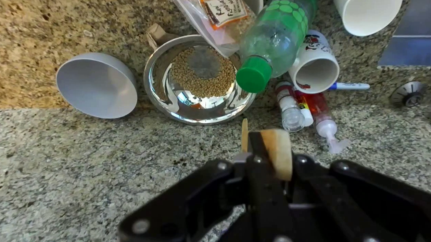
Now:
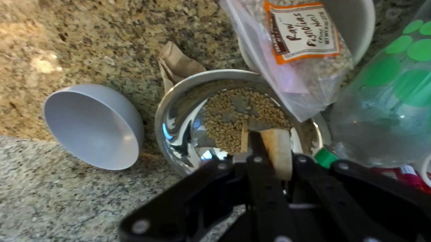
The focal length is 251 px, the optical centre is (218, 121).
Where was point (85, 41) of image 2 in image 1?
[66, 19]
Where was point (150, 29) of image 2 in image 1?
[120, 8]
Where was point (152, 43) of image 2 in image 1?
[122, 18]
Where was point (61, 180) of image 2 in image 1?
[57, 133]
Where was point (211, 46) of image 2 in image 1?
[166, 18]
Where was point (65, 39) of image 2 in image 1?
[48, 19]
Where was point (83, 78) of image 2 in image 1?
[64, 48]
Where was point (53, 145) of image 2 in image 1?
[37, 110]
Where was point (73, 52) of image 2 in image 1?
[55, 29]
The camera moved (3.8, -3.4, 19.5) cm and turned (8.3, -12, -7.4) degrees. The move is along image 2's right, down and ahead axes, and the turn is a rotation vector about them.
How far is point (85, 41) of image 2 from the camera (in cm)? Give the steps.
In image 1: (66, 19)
Lens distortion: small
Without the rotation = (66, 19) rotated by (-8.3, 12, 7.4) degrees = (146, 53)
Disparity in x = 146 - 85 = 61 px
Pixels from centre = 146 - 218 = -72 px
Depth = (focal length · move right - pixels from centre · move ahead) / disparity = (251 · 3.8 - (-72) · 19.5) / 61 = (953.8 - (-1404)) / 61 = 2357.8 / 61 = 38.7 cm
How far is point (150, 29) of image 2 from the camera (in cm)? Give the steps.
In image 1: (120, 8)
Lens distortion: small
Without the rotation = (120, 8) rotated by (-8.3, 12, 7.4) degrees = (191, 47)
Disparity in x = 191 - 150 = 41 px
Pixels from centre = 191 - 218 = -27 px
Depth = (focal length · move right - pixels from centre · move ahead) / disparity = (251 · 3.8 - (-27) · 19.5) / 41 = (953.8 - (-526.5)) / 41 = 1480.3 / 41 = 36.1 cm
